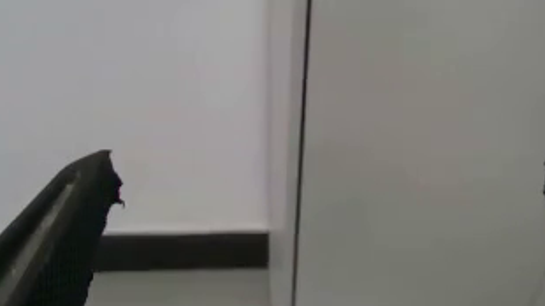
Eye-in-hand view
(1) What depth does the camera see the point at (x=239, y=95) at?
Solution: 64.7 cm
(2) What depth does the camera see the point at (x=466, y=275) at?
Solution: 48.8 cm
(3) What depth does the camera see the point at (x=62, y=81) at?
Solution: 62.7 cm
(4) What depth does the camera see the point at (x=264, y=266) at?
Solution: 77.9 cm
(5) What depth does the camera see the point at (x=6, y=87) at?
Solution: 62.7 cm
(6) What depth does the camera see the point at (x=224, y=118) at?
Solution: 66.1 cm
